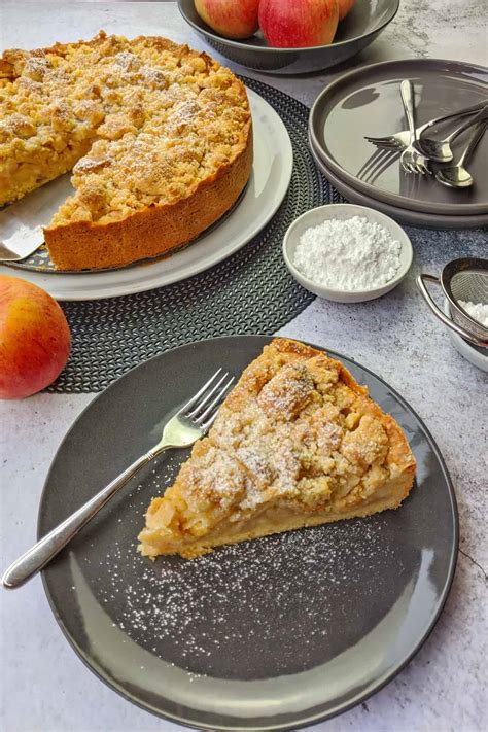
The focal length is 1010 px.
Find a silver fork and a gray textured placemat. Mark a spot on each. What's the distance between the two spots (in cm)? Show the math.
Silver fork: pixel (411, 151), depth ≈ 76.9 cm
Gray textured placemat: pixel (204, 294), depth ≈ 70.1 cm
Gap in the image plane ≈ 19.3 cm
Depth gap = 76.9 - 70.1 = 6.8 cm
Total distance = √(gap in the image plane² + depth gap²) = √(19.3² + 6.8²) = 20.5 cm
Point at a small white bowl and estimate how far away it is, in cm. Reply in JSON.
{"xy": [343, 215], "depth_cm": 71.4}
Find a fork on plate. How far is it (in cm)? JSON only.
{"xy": [420, 130], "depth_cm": 78.0}
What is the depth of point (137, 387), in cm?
61.7
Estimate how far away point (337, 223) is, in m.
0.70
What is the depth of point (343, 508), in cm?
57.3
